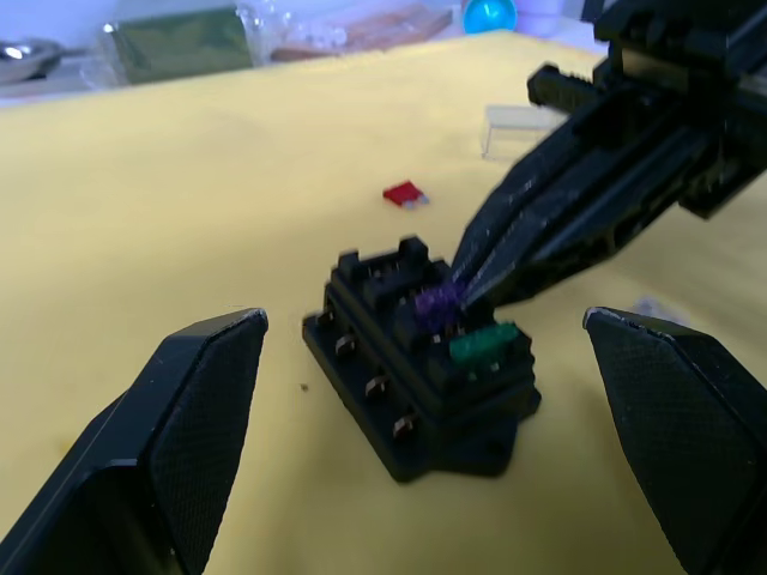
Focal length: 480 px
> Pick the nearer of the small black slotted plastic block at (x=396, y=376) and the red fuse at (x=403, y=194).
The small black slotted plastic block
> For a two-finger grasp, how wide is the purple fuse at (x=438, y=306)?
Approx. 13 mm
> I'd like the distance from the camera to the green fuse at (x=481, y=347).
Approx. 118 mm
